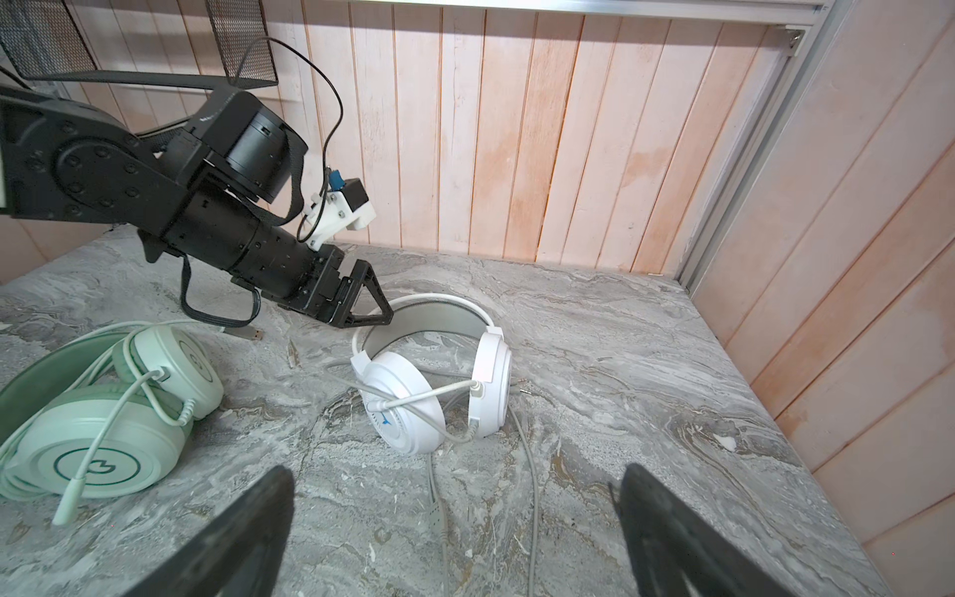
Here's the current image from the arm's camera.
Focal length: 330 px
Query: Using the usual image convention with the origin at the top-left corner, which has a greater row index: the white ear cup at pixel column 167, row 349 or the white headphones at pixel column 97, row 440? Format: JSON
Result: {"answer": "the white headphones"}
Query: If you swept your eyes up from the bottom edge of the picture, which of the white ear cup at pixel column 167, row 349 or the white headphones at pixel column 97, row 440 would you come to first? Format: JSON
Result: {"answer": "the white headphones"}
Query: To get the white headphones at pixel column 97, row 440 more centred, should the arm rotate the camera a bit left? Format: JSON
Result: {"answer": "yes"}
Query: After mirroring the image top-to-bottom, on which side of the gripper, right or left, would the white headphones at pixel column 97, row 440 sit? Format: JSON
Result: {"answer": "left"}
